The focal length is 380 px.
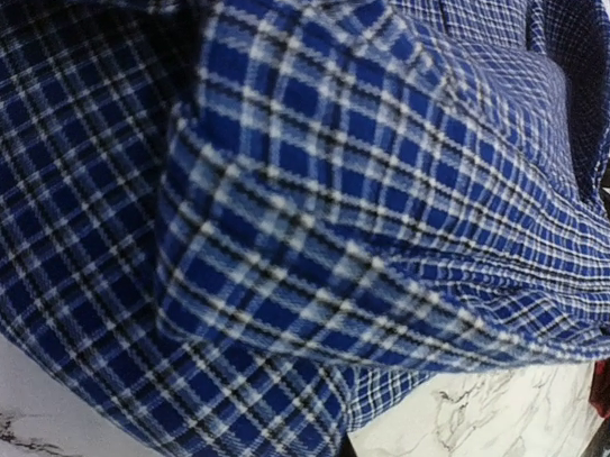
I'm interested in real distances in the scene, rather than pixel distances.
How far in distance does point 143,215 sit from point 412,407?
0.133m

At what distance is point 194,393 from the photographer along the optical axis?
0.075 metres

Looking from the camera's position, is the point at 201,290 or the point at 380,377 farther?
the point at 380,377

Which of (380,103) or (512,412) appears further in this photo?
(512,412)

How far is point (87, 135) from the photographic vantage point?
79 mm

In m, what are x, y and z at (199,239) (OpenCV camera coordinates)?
(-0.020, 0.002, 0.070)

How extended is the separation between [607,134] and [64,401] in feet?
0.870

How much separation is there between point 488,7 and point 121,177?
0.189m

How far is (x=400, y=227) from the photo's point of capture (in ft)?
0.280

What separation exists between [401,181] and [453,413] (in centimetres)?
14.2

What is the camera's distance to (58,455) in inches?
3.12

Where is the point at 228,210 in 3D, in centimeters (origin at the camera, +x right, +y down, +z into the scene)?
(-1.4, -0.3, 6.9)

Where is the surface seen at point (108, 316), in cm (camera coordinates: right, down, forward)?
(-4.4, 2.0, 7.6)

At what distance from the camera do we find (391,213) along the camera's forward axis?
0.272 ft

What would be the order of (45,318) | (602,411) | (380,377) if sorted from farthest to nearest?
(602,411)
(380,377)
(45,318)

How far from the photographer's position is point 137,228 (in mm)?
81

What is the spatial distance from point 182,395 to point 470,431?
0.170m

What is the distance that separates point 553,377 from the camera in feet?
0.757

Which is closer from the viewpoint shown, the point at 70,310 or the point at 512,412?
the point at 70,310

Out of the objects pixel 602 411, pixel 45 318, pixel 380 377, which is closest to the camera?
pixel 45 318

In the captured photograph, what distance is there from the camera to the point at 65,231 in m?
0.076

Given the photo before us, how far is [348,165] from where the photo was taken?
7.6cm
